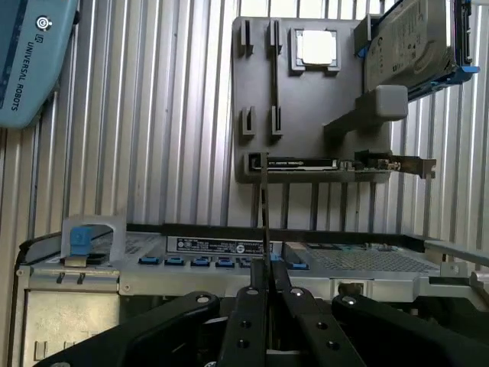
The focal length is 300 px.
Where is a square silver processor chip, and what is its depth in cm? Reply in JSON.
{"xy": [316, 45], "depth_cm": 37.9}
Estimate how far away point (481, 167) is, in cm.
42.5
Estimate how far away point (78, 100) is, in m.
0.376
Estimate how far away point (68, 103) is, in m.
0.374
